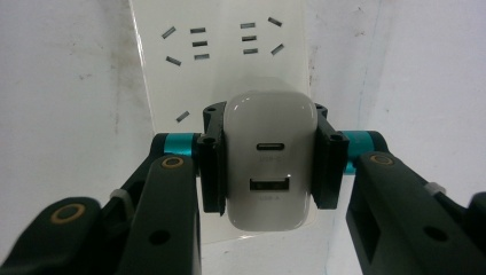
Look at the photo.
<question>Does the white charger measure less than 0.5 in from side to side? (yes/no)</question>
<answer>No</answer>
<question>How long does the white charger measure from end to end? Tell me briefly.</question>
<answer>Around 2.2 in long.</answer>
